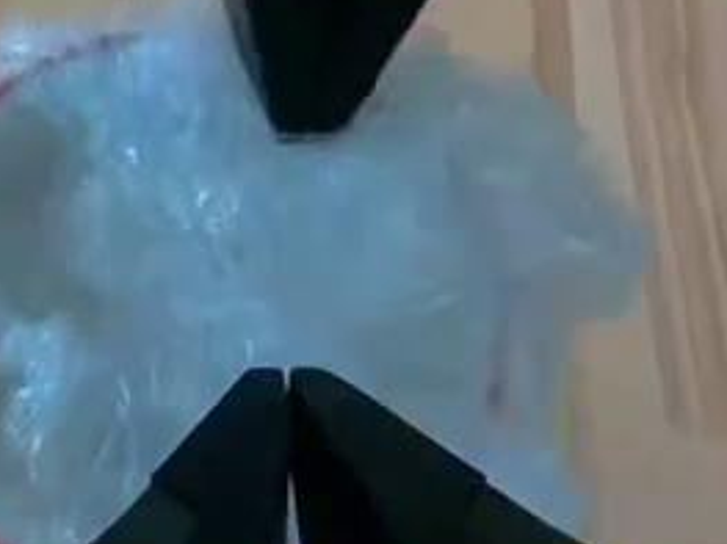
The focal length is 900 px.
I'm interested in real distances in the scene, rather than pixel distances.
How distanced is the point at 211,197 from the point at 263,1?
0.041m

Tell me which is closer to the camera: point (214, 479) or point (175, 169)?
point (214, 479)

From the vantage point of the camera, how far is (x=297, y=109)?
13.1cm

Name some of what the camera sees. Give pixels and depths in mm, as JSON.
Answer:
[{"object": "mug", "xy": [17, 341], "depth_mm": 137}]

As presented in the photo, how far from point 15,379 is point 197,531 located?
0.082 m

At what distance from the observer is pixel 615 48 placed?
32.2 cm

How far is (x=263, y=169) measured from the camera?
0.148 m

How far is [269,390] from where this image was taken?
9.7 cm

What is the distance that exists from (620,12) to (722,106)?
47 mm

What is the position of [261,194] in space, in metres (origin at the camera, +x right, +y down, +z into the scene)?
(-0.017, -0.013, 0.148)

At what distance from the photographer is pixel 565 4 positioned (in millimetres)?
324

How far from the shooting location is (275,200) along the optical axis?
148 millimetres

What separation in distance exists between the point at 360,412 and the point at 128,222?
6.9cm

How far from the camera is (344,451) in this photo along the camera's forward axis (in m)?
0.082

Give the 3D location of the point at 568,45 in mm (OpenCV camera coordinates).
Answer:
(67, -77, 317)

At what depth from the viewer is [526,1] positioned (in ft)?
1.052
